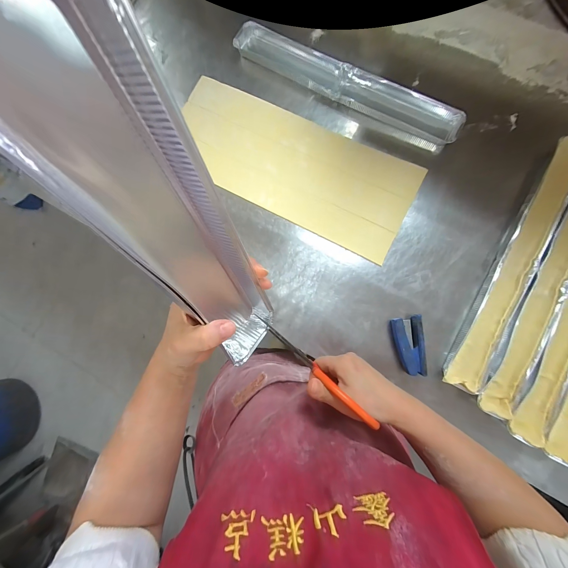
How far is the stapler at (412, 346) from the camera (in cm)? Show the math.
Edges: (414, 315), (422, 376)
Real size ≈ 12.6 cm
Size in pixels = √((422 − 414)² + (376 − 315)²) = 62 px
Focal length ≈ 250 px
Depth = focal length × real size / size in pixels = 250 × 12.6 / 62 = 50.8 cm
